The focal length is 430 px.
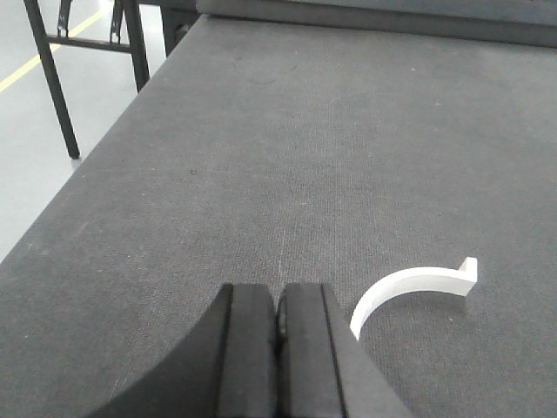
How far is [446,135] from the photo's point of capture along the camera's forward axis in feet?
1.85

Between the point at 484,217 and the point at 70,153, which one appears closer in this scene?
the point at 484,217

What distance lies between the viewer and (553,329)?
1.125 feet

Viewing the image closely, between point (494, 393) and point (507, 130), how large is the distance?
1.288 ft

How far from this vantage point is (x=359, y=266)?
1.262 feet

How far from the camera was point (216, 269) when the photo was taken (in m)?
0.38

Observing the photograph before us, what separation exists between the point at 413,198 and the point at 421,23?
1.686 feet

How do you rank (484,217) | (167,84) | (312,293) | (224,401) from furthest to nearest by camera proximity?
(167,84), (484,217), (312,293), (224,401)

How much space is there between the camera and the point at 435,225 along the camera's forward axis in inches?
16.96

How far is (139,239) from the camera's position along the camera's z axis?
400 millimetres

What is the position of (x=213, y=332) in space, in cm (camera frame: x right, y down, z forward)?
(-1.1, 3.0, 9.1)

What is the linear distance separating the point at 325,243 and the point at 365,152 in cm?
16.7

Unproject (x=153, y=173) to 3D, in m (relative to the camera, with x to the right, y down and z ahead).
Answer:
(-0.125, -0.018, 0.479)

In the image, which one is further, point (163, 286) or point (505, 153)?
point (505, 153)

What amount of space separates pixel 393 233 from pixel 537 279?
0.13 meters

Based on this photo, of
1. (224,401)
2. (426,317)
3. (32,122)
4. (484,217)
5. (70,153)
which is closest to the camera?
(224,401)

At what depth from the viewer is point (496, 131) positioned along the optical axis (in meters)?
0.58

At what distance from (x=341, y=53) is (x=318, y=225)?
44.1 centimetres

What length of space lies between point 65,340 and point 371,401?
1.002 feet

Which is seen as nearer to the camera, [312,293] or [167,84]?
[312,293]

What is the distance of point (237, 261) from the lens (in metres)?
0.38

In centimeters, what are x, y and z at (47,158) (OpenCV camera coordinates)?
(-91.3, -13.5, 182.4)

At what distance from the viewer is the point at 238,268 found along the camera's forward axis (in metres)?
0.38
